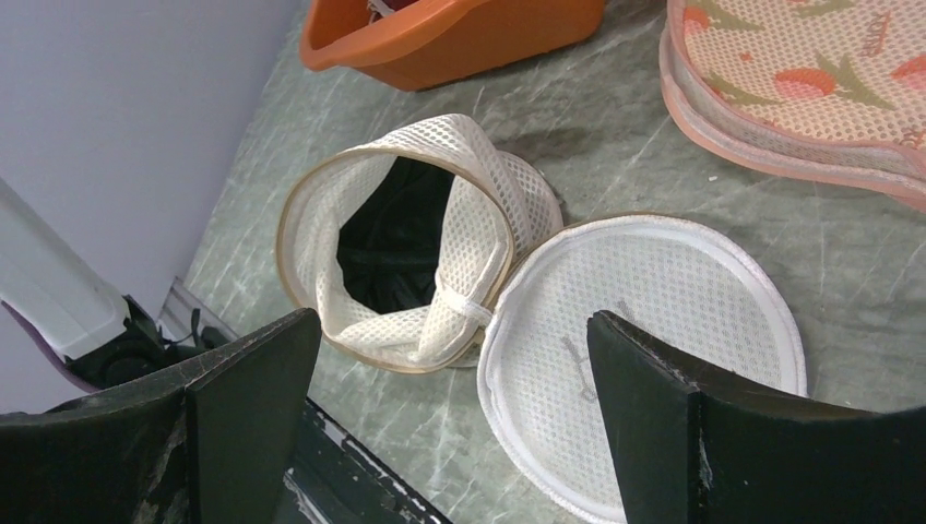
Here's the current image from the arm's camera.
Input: If the robot shifts sideways to the camera's left, does it go away from or toward the lid located at (648, 266)?
(A) toward
(B) away from
Output: (B) away from
Input: If the gripper closed right now aiming at the lid located at (648, 266), on which side of the gripper, from the camera's view, would the lid located at (648, 266) be left behind, right or left?
(A) left
(B) right
Output: (B) right
